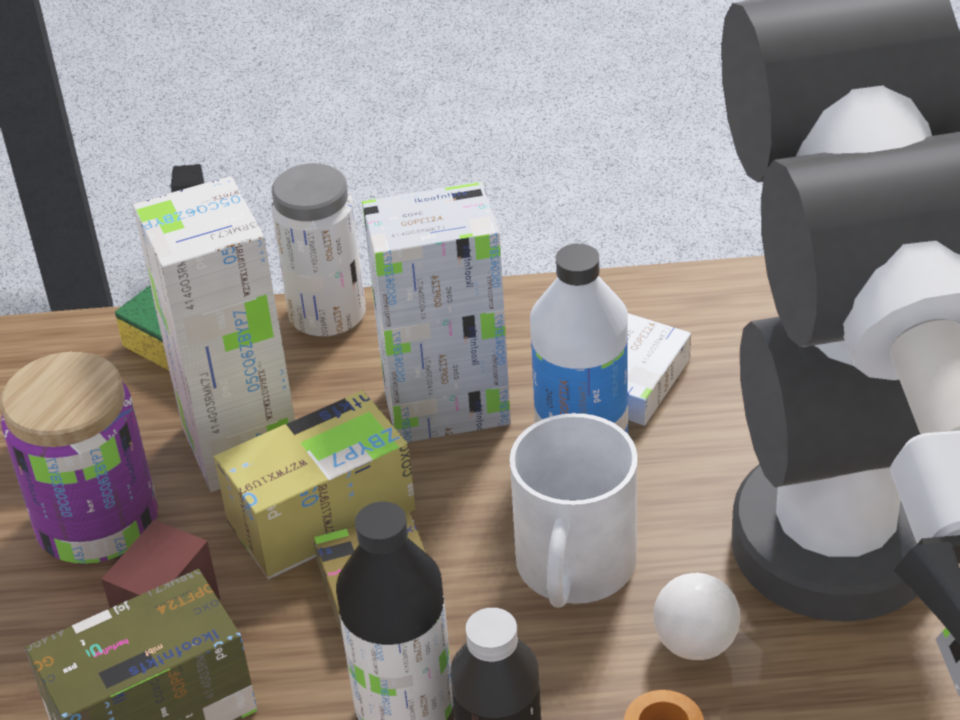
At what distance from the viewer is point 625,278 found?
153.3 cm

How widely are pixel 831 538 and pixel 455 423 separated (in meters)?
0.306

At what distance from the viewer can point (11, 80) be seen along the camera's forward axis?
2619mm

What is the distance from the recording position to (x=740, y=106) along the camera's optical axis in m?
1.138

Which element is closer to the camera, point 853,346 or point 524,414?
point 853,346

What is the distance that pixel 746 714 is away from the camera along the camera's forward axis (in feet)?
3.955

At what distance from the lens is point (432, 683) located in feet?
3.807

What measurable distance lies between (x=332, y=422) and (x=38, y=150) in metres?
1.513

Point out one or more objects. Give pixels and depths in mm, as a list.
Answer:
- box (215, 317): 1277 mm
- mug (574, 532): 1233 mm

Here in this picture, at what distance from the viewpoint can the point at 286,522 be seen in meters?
1.287

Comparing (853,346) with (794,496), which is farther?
(794,496)

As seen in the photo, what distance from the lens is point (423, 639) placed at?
1129 millimetres

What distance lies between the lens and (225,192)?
128.9 cm

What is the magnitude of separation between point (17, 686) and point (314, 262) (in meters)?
0.393

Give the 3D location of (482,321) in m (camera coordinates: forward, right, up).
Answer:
(1.340, 0.002, 0.028)

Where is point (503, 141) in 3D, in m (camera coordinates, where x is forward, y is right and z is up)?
(3.217, 0.040, 0.375)

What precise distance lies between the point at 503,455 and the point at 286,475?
181 mm

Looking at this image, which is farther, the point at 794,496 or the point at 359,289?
the point at 359,289
